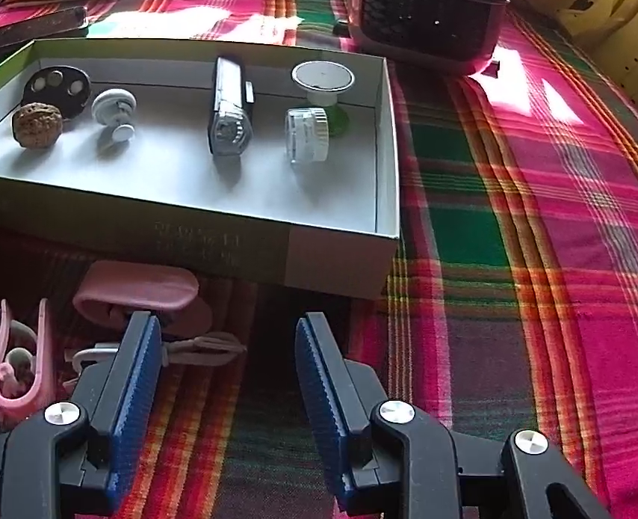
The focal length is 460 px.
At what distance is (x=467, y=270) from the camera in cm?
19.8

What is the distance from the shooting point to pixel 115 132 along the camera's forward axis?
22.2 cm

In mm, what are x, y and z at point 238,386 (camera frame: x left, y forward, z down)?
(26, 153, 44)

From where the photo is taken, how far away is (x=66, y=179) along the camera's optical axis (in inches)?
8.15

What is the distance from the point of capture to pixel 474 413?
15.5 centimetres

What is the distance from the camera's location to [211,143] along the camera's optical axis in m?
0.222

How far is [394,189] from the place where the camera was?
17.3 centimetres

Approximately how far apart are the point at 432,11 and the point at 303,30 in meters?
0.120

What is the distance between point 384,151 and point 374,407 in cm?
15.6

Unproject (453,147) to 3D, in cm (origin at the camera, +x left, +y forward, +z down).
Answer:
(-8.2, 26.1, -6.4)

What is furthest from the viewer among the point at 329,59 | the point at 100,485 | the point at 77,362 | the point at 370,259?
the point at 329,59

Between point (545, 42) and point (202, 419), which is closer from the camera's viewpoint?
point (202, 419)

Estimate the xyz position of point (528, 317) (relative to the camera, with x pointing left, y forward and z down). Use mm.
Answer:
(-92, 185, 26)

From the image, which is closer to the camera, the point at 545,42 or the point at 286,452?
the point at 286,452

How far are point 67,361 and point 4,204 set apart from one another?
0.080 metres

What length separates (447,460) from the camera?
0.241 ft

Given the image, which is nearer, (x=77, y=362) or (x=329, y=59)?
(x=77, y=362)

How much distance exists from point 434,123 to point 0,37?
379 mm

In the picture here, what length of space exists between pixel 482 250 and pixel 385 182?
0.056 m

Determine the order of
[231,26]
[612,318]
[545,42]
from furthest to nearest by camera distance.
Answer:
[545,42] → [231,26] → [612,318]

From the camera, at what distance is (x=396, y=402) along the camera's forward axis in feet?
0.288

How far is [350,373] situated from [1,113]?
27.4 cm

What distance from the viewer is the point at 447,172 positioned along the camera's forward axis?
0.796ft
